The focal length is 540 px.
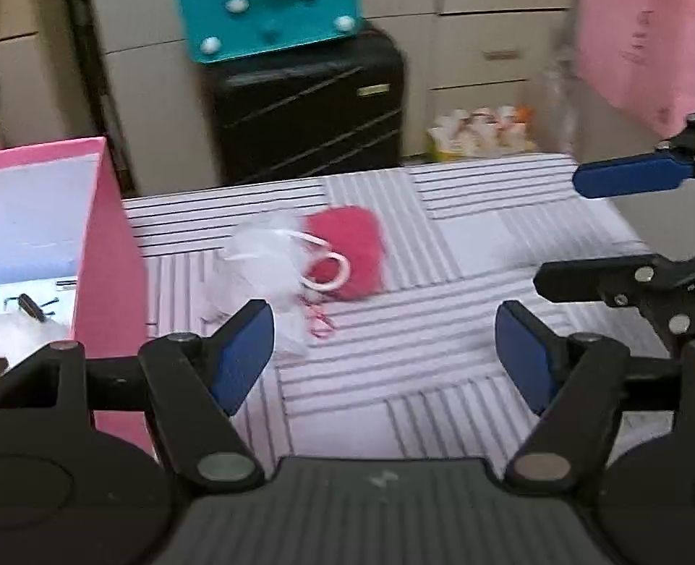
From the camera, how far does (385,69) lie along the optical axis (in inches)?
33.88

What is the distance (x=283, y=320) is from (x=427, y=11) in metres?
0.956

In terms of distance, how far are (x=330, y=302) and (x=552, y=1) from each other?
42.47 inches

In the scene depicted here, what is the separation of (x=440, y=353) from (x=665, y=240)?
869 millimetres

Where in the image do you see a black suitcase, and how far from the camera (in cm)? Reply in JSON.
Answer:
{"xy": [307, 107], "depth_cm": 86.7}

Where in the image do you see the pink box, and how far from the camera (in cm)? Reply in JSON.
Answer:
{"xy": [111, 244], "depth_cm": 26.7}

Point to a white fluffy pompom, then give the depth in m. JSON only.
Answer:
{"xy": [259, 261], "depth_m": 0.281}

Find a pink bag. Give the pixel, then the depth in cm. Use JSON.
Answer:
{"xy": [639, 42], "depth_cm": 79.3}

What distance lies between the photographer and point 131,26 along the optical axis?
2.904ft

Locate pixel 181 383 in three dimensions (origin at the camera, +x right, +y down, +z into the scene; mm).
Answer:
(-29, 18, 91)

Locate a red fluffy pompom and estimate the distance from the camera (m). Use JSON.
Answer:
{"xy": [350, 248], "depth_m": 0.321}

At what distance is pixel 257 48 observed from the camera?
2.698 feet

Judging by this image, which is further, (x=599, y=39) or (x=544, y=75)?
(x=544, y=75)

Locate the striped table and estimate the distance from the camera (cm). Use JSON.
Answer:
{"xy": [448, 361], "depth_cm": 30.9}

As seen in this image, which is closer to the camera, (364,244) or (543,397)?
(543,397)

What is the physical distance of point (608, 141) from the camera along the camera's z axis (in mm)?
1052

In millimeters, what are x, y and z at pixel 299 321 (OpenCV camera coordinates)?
(-26, 21, 292)

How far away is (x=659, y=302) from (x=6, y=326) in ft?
0.896

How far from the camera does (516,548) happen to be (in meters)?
0.049

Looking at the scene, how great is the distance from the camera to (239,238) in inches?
11.49

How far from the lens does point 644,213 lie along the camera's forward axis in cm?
100.7

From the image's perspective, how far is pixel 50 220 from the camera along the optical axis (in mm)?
296

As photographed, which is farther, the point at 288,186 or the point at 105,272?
the point at 288,186
